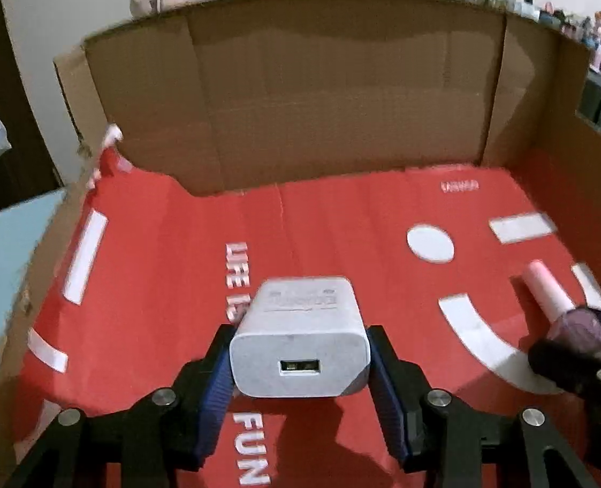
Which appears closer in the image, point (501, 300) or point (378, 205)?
point (501, 300)

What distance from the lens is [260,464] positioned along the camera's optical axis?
0.112 m

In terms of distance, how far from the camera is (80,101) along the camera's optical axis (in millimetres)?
146

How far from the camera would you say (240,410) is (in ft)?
0.423

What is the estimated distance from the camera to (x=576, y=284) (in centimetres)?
16.3

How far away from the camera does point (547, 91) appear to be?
198 millimetres

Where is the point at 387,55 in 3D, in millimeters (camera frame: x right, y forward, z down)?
(55, 180, -120)

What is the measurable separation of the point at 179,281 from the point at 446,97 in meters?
0.215

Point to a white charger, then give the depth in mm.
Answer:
(299,335), 98 mm

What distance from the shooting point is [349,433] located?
11.9 centimetres

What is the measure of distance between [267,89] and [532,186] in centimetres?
22.9

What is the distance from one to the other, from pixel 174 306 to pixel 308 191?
0.400 feet

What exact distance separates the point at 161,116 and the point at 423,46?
17.5 centimetres

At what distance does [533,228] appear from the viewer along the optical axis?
20.2 cm

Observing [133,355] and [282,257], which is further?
[282,257]

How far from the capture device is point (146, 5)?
759mm

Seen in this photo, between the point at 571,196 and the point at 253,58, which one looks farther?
the point at 571,196

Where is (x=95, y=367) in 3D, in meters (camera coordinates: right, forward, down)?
(-0.091, 0.118, 0.054)
